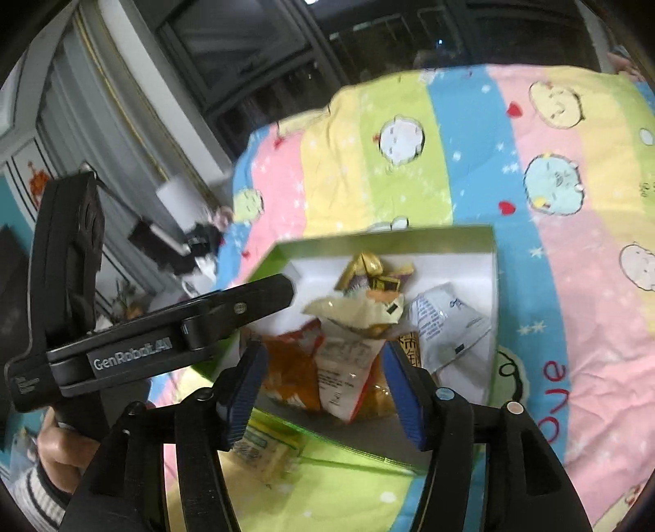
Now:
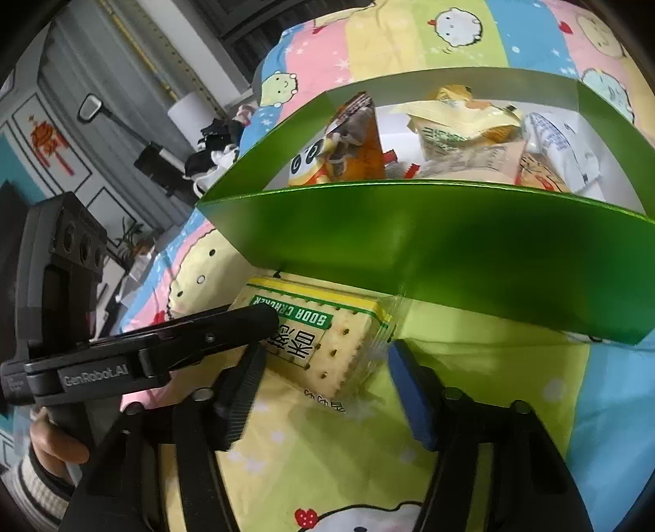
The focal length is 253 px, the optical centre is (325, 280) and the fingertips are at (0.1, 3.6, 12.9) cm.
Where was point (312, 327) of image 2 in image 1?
[258, 445]
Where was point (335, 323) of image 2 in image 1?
[269, 447]
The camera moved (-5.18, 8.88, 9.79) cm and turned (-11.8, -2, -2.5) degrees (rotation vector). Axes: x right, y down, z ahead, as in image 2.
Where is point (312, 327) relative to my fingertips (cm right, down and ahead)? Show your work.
In image 1: (258, 445)
Lens distortion: too large to triangulate
Depth by eye ≈ 12.4 cm
Right of the camera = (x - centre x) · depth / focal length = (312 - 325) · 12.4 / 253 = -0.6 cm
Down from the camera = (y - centre y) · depth / focal length = (327 - 280) · 12.4 / 253 = 2.3 cm
From the fingertips = (right, down, depth) - fingertips = (-0.6, 2.3, 12.4) - (0.1, 3.6, 12.9) = (-0.7, -1.3, -0.5) cm
Is that point where the fingertips would close? maybe
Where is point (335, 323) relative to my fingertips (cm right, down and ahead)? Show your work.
In image 1: (269, 447)
Lens distortion: too large to triangulate
Depth by eye ≈ 12.0 cm
Right of the camera = (x - centre x) · depth / focal length = (335 - 325) · 12.0 / 253 = 0.5 cm
Down from the camera = (y - centre y) · depth / focal length = (323 - 280) · 12.0 / 253 = 2.0 cm
From the fingertips = (right, down, depth) - fingertips = (0.5, 2.0, 12.0) - (0.1, 3.6, 12.9) = (0.4, -1.6, -0.9) cm
Is that point where the fingertips would close? maybe
